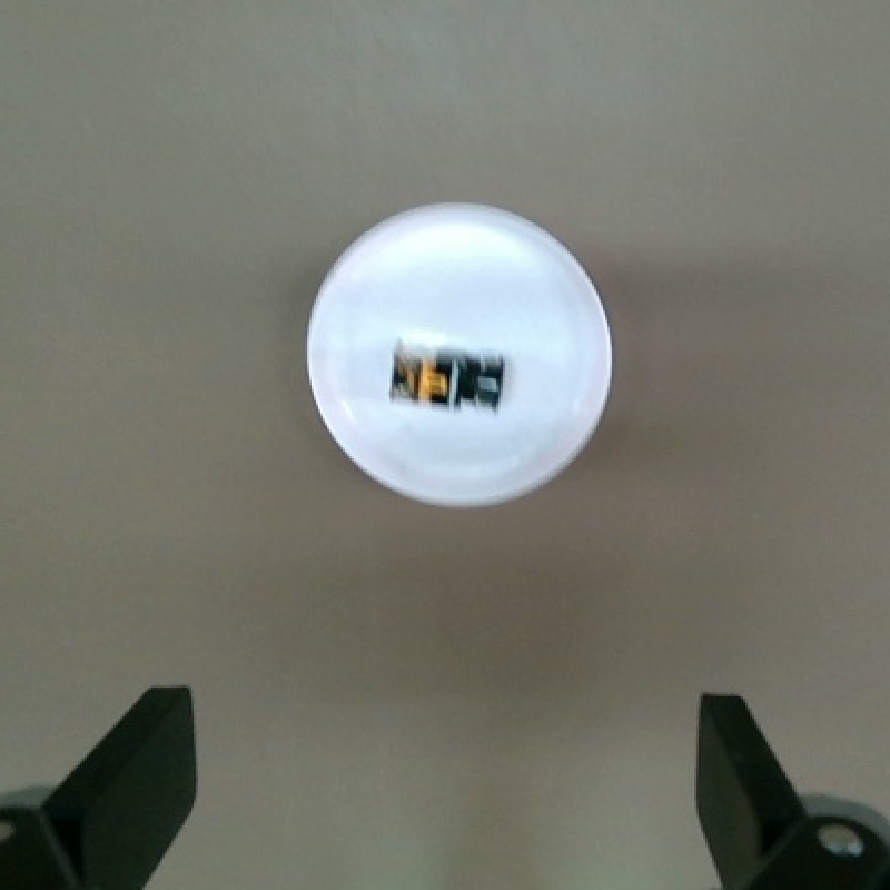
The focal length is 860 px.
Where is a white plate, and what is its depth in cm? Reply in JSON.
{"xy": [472, 285], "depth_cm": 52.1}
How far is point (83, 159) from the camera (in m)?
0.506
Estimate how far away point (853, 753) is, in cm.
61.7
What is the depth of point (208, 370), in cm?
54.2
